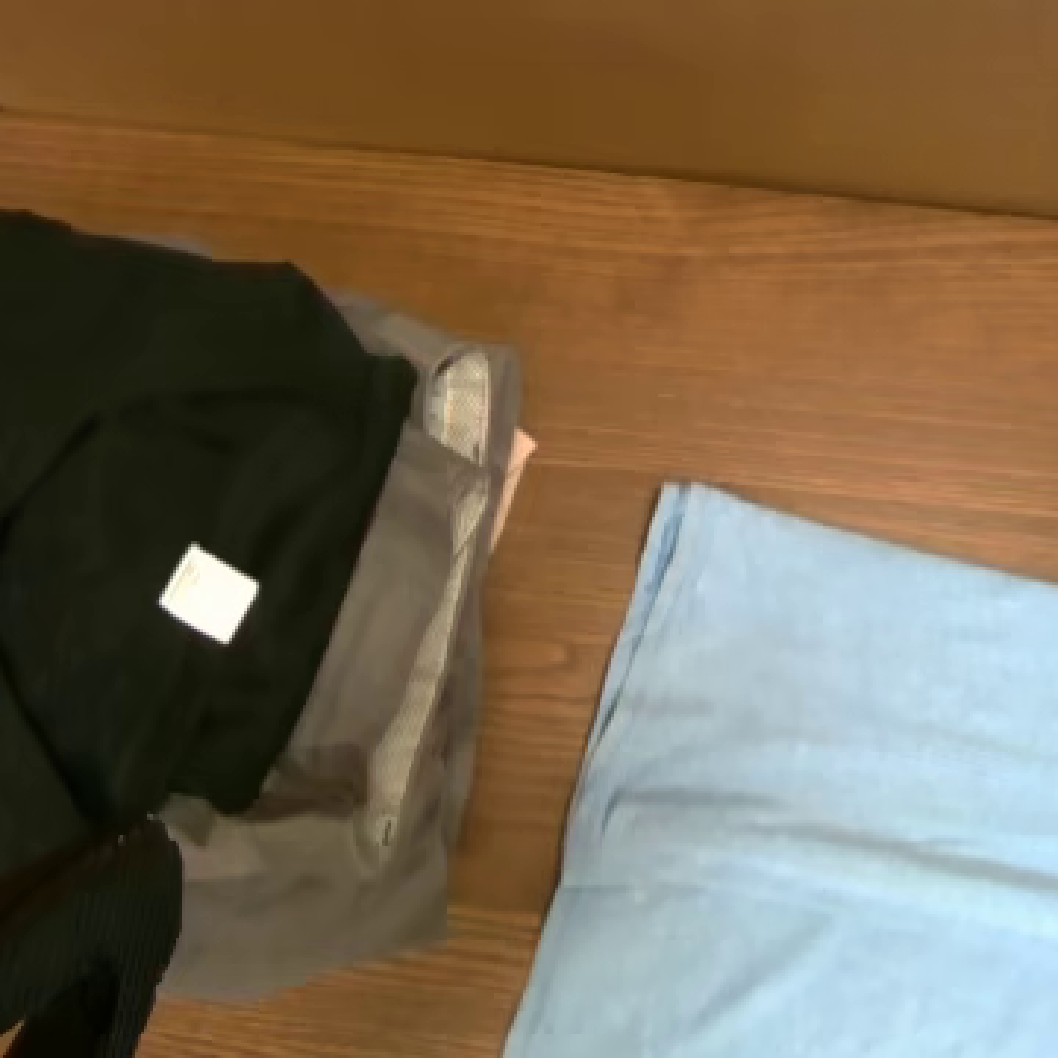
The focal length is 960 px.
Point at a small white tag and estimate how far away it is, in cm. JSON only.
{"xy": [207, 598], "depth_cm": 36.2}
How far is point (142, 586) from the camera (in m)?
0.36
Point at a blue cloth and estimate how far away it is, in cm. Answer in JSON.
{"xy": [891, 718], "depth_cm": 44.9}
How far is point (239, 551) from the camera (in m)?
0.36
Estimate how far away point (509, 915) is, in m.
0.43
